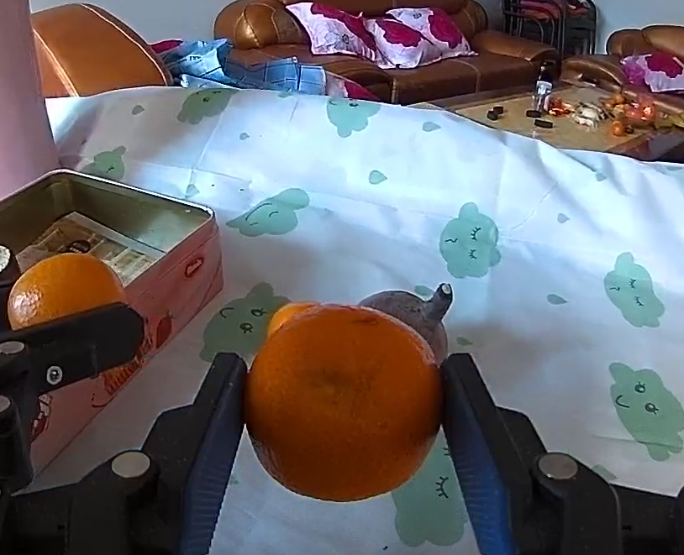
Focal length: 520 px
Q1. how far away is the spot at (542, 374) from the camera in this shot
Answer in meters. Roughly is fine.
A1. I'd estimate 0.25 meters.

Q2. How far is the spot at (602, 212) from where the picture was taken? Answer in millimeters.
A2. The depth is 339 millimeters.

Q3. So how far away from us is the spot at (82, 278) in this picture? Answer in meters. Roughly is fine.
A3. 0.14 meters from the camera.

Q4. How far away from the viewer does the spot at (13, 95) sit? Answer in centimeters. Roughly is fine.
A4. The depth is 33 centimeters.

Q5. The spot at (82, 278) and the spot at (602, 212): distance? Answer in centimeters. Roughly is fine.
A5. Straight line: 33 centimeters.

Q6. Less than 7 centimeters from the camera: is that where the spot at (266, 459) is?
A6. no

